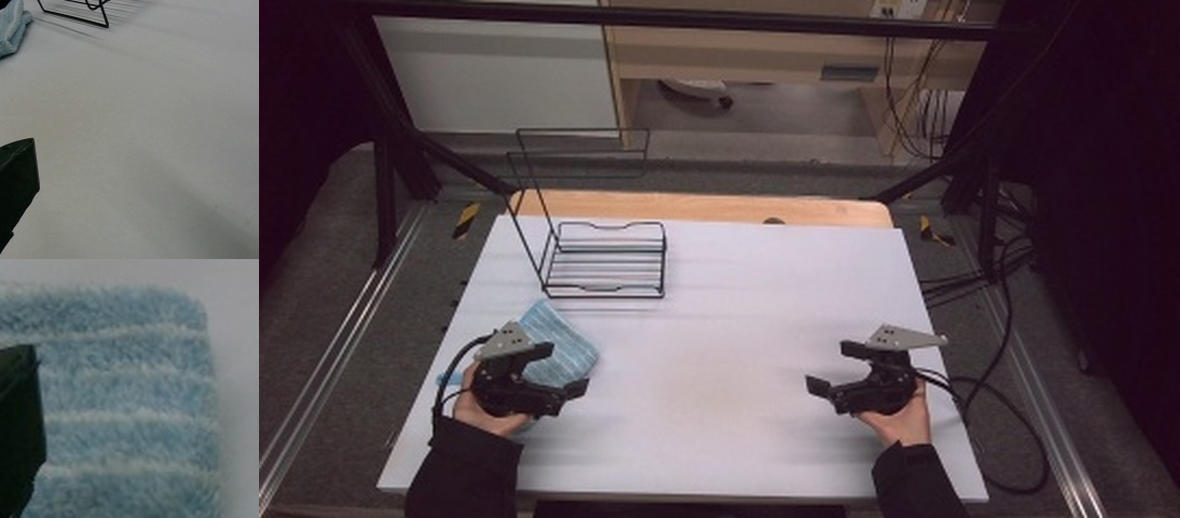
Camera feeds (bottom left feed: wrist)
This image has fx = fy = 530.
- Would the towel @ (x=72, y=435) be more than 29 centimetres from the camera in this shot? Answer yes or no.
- no
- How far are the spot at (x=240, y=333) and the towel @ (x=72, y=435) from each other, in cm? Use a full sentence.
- A straight line from the spot at (x=240, y=333) to the towel @ (x=72, y=435) would be 7.5 centimetres long.
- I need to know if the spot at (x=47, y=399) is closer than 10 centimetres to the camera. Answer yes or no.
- no
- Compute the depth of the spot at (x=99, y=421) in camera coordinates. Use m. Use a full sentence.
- Along the camera's viewing axis, the spot at (x=99, y=421) is 0.142 metres out.
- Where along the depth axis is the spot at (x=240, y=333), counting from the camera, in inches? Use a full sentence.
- Looking through the camera, the spot at (x=240, y=333) is about 7.1 inches away.
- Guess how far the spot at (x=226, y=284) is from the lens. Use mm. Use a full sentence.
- The distance from the camera to the spot at (x=226, y=284) is 193 millimetres.
